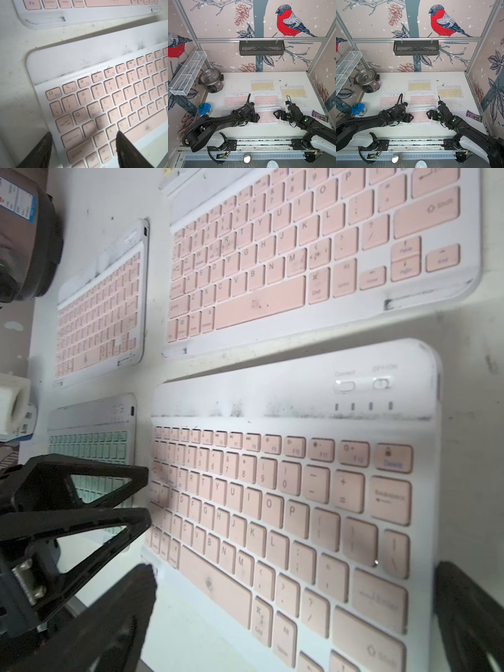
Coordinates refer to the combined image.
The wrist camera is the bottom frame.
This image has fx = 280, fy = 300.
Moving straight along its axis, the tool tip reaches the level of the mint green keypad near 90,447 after 8.7 in.
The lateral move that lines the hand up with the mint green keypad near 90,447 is 9.5 in left.
